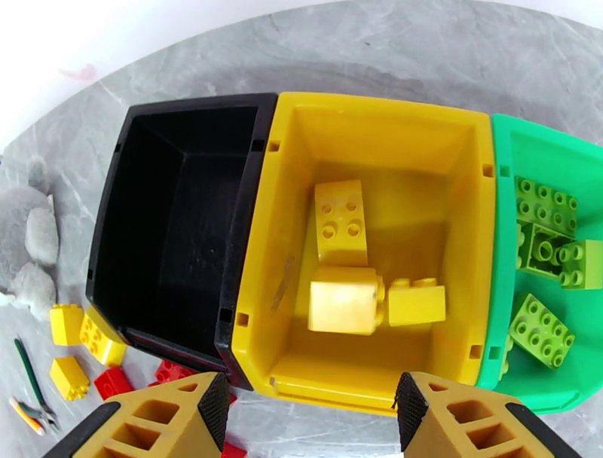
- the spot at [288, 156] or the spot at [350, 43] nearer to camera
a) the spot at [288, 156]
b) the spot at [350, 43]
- a) the spot at [288, 156]
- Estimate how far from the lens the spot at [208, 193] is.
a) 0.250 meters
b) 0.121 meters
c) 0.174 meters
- a) 0.250 meters
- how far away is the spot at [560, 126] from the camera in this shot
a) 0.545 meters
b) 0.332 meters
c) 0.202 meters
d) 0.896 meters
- c) 0.202 meters
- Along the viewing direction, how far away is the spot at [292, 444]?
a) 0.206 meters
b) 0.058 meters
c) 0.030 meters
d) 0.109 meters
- a) 0.206 meters
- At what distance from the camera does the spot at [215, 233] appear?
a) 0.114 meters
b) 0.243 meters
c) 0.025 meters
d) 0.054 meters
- b) 0.243 meters
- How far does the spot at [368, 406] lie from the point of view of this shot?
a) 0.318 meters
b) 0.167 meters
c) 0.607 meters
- b) 0.167 meters
